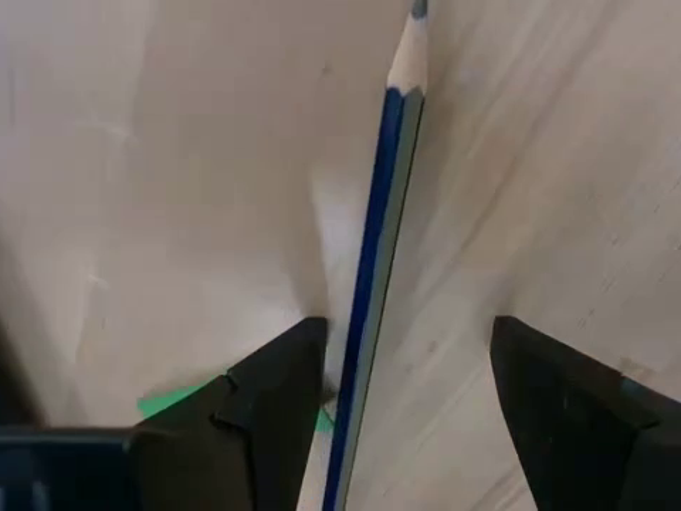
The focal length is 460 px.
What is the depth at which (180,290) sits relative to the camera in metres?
0.089

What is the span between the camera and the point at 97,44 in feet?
0.221

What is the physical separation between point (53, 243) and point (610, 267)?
0.334 feet

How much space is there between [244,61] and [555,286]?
66 mm

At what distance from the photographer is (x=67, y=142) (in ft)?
0.247

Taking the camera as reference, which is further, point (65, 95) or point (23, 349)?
point (23, 349)

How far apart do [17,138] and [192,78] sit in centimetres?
3.1

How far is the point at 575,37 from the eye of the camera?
6.3 cm

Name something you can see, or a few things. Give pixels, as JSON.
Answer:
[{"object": "blue pencil", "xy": [385, 213]}]

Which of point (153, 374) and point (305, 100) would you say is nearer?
point (305, 100)

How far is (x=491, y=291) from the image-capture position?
86mm

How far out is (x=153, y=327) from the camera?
0.311 feet

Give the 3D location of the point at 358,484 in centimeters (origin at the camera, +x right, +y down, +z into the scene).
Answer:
(0.5, 6.1, 12.1)

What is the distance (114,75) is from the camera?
7.0 cm

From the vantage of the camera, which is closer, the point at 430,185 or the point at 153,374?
the point at 430,185

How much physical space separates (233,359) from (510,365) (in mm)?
57

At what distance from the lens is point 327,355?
3.86 inches

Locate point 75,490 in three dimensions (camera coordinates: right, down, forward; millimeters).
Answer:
(-20, 18, 36)
